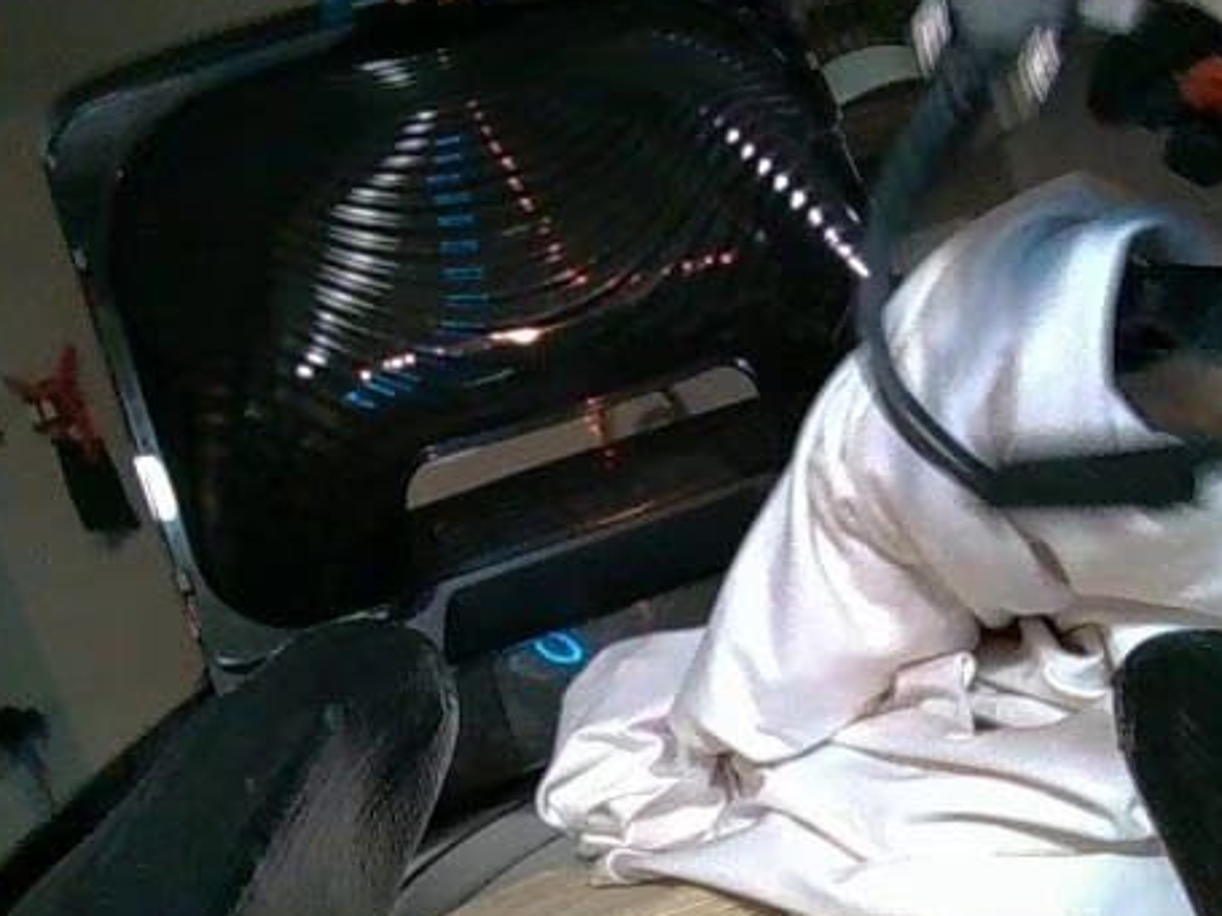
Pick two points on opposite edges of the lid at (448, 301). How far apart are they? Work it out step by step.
True size ~ 45.7 cm
Opposite edges: (128, 402), (852, 174)
Size in pixels = sqrt((852 - 128)**2 + (402 - 174)**2) = 759 px
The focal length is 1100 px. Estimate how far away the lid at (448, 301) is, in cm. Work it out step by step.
Depth = focal length * true size / size in pixels = 1100 * 45.7 / 759 = 66.2 cm
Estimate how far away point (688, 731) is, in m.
0.312
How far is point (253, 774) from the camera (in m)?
0.069
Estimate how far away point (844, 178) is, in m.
0.676
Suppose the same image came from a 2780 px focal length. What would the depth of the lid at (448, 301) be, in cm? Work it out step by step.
Depth = focal length * true size / size in pixels = 2780 * 45.7 / 759 = 167.4 cm
